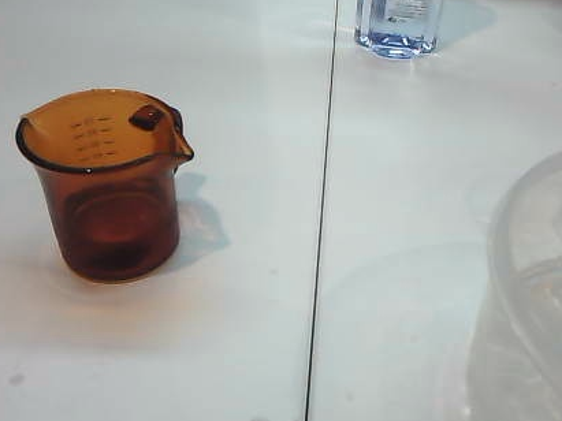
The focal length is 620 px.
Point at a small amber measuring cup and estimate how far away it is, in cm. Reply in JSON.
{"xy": [107, 149], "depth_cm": 27.4}
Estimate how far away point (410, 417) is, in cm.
22.4
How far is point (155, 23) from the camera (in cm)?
46.0
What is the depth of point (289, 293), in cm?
26.5
